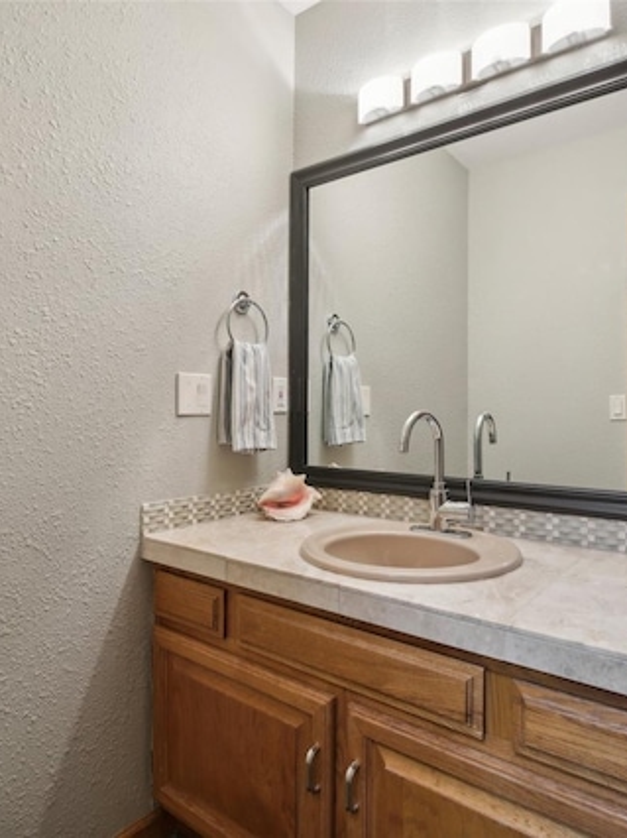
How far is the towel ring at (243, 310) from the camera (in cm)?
160.1
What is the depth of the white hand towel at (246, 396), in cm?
154.1
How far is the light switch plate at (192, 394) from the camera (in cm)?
146.6
